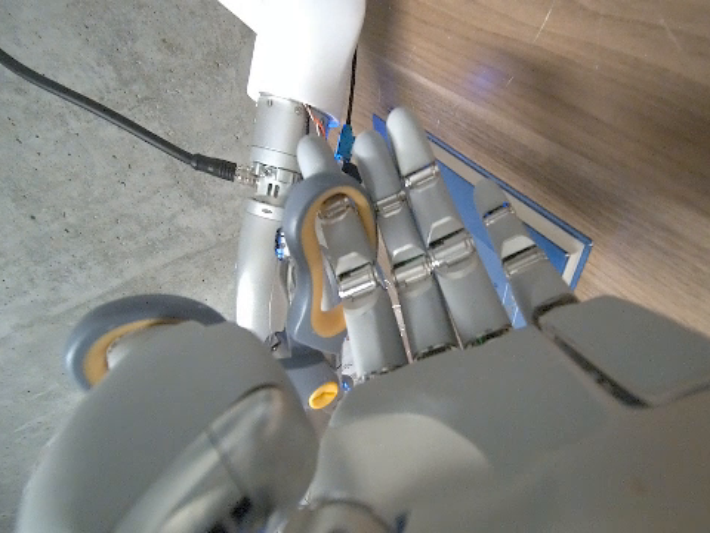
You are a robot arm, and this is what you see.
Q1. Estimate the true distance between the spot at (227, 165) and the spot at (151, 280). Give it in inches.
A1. 32.7 in

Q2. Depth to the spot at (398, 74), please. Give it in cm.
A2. 30.6 cm

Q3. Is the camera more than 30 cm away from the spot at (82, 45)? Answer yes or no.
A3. yes

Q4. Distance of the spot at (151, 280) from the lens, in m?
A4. 0.958 m

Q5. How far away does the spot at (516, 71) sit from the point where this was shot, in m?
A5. 0.185 m

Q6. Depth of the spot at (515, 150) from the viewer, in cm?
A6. 20.9 cm

